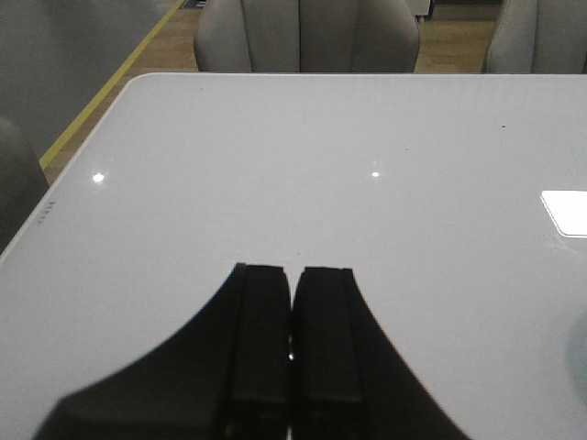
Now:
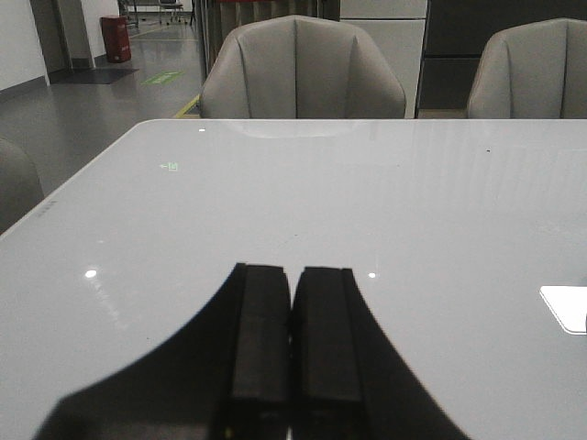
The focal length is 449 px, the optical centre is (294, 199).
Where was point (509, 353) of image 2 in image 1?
[499, 412]
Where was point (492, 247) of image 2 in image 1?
[495, 270]
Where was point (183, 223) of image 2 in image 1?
[185, 232]
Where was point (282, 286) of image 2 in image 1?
on the gripper
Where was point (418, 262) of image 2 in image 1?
[419, 290]
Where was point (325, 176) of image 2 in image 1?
[329, 163]
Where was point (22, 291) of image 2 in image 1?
[33, 325]
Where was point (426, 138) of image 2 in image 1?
[437, 104]
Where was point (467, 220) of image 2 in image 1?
[472, 230]
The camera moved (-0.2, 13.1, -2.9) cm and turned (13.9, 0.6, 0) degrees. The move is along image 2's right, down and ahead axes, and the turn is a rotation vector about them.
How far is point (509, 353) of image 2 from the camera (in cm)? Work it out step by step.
In image 1: (499, 412)
Lens distortion: small
With the camera's turn undone = (499, 412) rotated by (-13.9, -0.6, 0) degrees = (527, 565)
Disparity in y = 565 - 353 = 212 px
Pixels from centre = 565 - 199 = 366 px
Depth = (focal length * move down - pixels from centre * move ahead) / disparity = (449 * 13.1 - 366 * (-2.9)) / 212 = (5881.9 - (-1061.4)) / 212 = 6943.3 / 212 = 32.8 cm
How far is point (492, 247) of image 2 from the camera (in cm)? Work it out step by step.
In image 1: (495, 270)
Lens distortion: small
With the camera's turn undone = (495, 270) rotated by (-13.9, -0.6, 0) degrees = (504, 388)
Disparity in y = 388 - 247 = 141 px
Pixels from centre = 388 - 199 = 189 px
Depth = (focal length * move down - pixels from centre * move ahead) / disparity = (449 * 13.1 - 189 * (-2.9)) / 141 = (5881.9 - (-548.1)) / 141 = 6430 / 141 = 45.6 cm
